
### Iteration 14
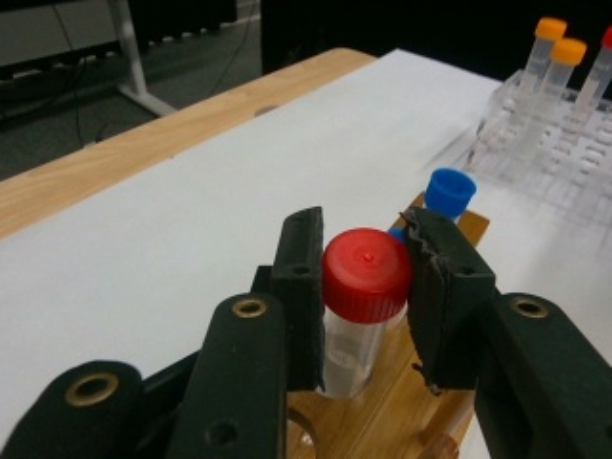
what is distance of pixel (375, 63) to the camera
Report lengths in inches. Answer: About 21.9 inches.
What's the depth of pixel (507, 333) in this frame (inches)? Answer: About 2.5 inches.
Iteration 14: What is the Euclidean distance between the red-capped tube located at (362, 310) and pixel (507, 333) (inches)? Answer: About 1.3 inches.
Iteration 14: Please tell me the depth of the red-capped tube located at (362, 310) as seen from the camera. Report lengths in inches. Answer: About 3.5 inches.

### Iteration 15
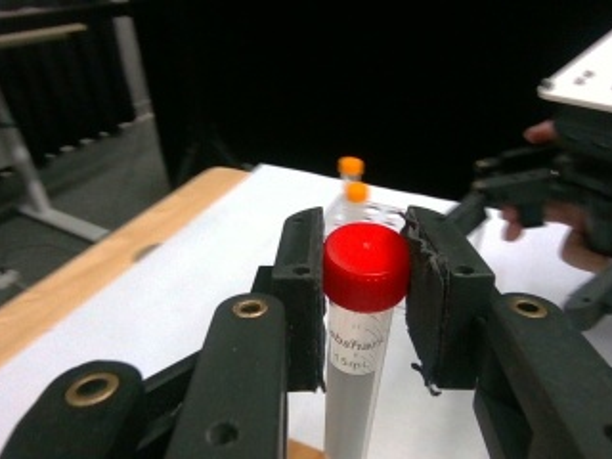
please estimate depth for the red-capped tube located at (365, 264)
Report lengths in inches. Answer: About 3.5 inches.
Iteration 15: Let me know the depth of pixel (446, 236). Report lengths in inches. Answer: About 3.3 inches.

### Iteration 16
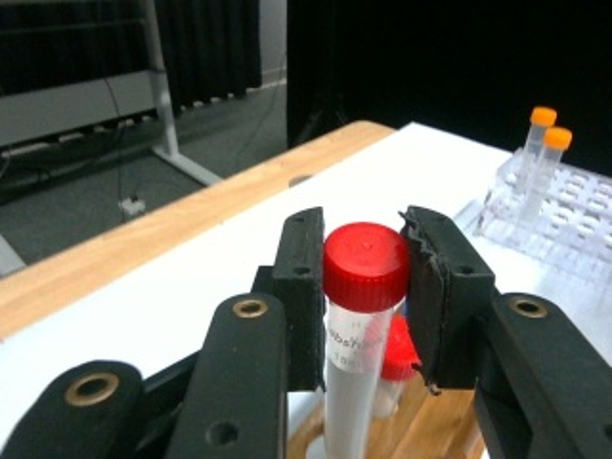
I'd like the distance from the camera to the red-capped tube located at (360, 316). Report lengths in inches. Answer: About 3.6 inches.
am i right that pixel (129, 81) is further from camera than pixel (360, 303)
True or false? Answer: True.
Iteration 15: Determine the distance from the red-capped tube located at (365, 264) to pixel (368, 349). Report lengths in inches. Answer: About 0.9 inches.

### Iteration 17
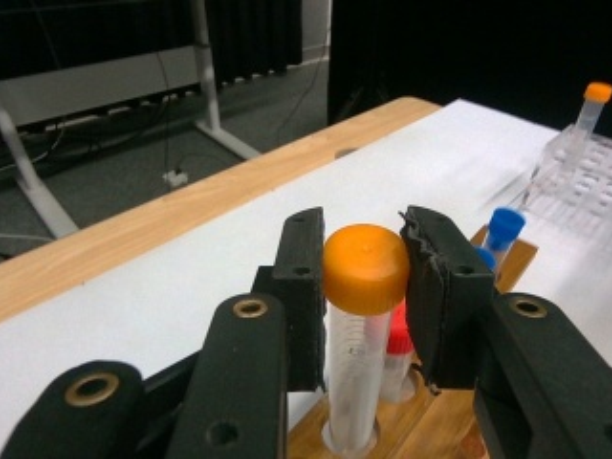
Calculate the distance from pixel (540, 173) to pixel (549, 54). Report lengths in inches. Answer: About 30.9 inches.
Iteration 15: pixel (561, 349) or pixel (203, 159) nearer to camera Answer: Pixel (561, 349).

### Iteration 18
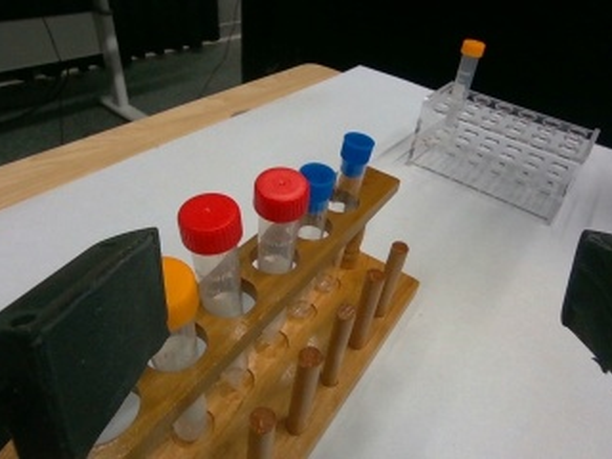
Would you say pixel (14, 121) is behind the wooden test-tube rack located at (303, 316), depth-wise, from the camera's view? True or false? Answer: True.

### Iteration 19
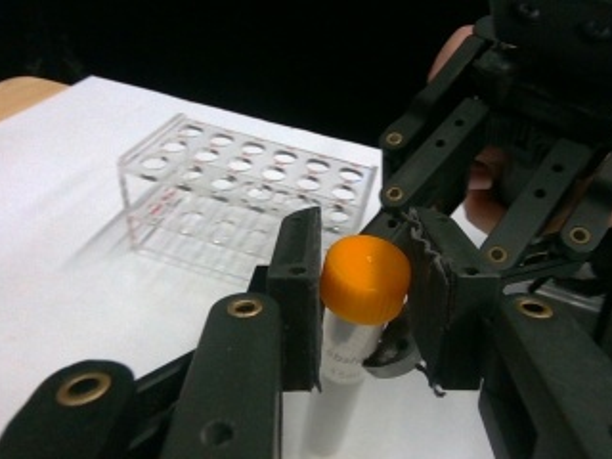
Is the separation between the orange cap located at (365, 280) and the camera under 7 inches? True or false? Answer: True.
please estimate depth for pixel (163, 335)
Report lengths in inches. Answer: About 9.9 inches.
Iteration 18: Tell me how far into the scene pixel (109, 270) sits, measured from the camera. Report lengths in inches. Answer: About 2.7 inches.
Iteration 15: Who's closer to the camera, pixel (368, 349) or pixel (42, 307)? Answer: Pixel (368, 349).
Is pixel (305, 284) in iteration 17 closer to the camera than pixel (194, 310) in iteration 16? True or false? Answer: True.
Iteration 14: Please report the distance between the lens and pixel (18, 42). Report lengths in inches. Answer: About 55.0 inches.
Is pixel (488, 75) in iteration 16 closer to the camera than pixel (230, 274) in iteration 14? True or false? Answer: False.
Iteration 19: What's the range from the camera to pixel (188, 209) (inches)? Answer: About 11.5 inches.
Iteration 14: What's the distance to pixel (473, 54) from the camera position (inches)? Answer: About 39.7 inches.
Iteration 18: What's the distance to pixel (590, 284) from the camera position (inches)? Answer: About 3.0 inches.
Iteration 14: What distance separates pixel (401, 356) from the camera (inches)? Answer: About 5.2 inches.
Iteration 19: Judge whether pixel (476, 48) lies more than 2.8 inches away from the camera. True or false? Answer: True.
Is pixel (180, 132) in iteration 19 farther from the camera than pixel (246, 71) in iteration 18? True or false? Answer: False.
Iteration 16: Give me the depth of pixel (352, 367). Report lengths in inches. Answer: About 4.0 inches.
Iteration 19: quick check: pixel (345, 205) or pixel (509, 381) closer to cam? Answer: Pixel (509, 381).
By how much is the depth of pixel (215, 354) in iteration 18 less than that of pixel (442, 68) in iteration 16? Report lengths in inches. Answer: 39.4 inches.
